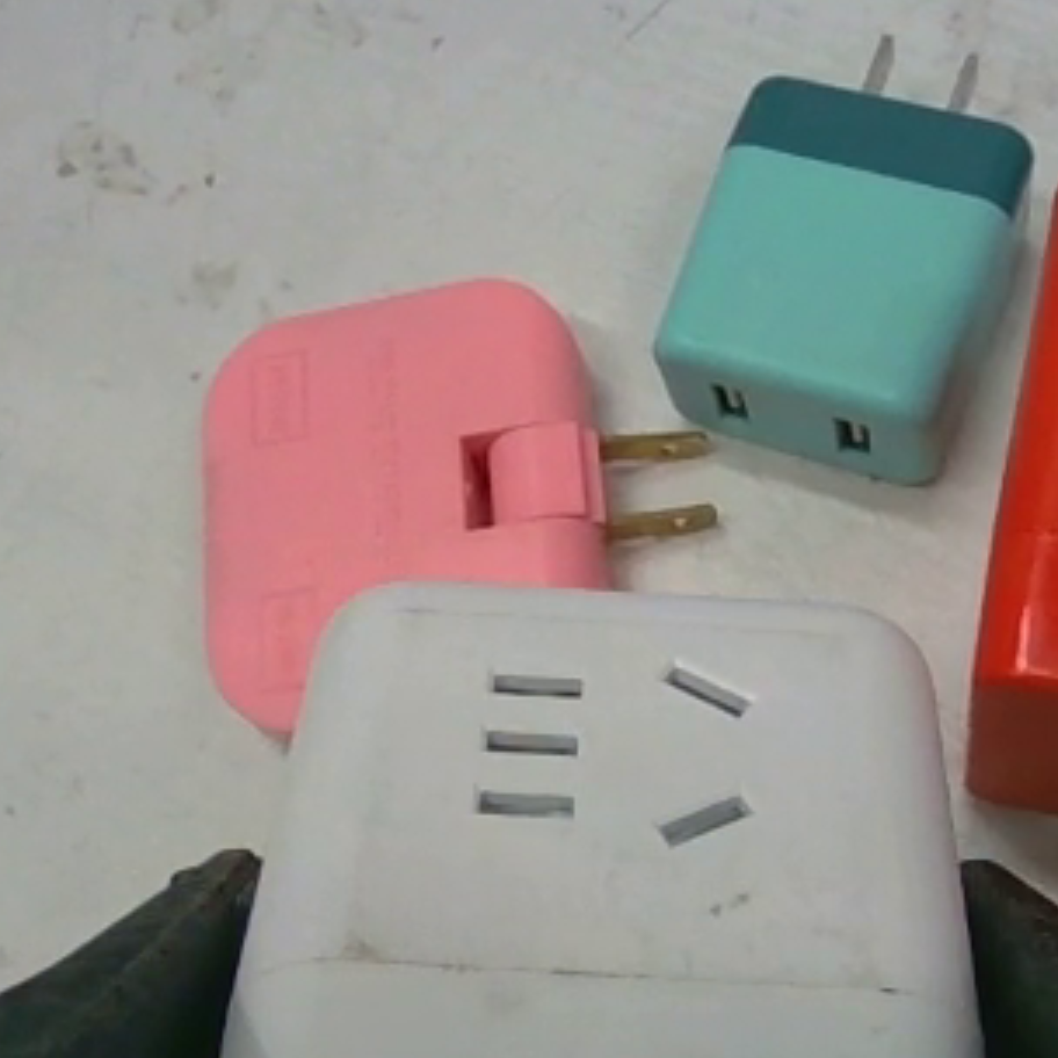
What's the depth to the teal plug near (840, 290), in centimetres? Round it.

20 cm

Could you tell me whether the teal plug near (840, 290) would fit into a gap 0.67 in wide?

no

